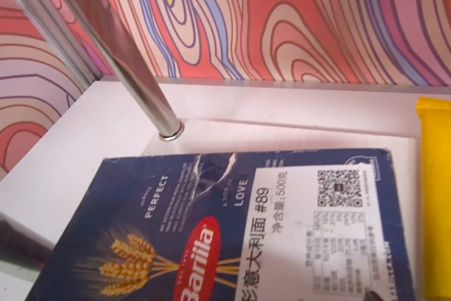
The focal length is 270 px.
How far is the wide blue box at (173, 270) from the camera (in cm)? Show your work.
Real span ≈ 21.0 cm
Edges: (42, 270), (411, 270)
Span in pixels = 411 − 42 = 369 px
Distance from the camera = focal length × real span ÷ span in pixels = 270 × 21.0 ÷ 369 = 15.4 cm
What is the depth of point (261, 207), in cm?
15.9
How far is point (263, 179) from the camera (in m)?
0.170
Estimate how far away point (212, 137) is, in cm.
29.2
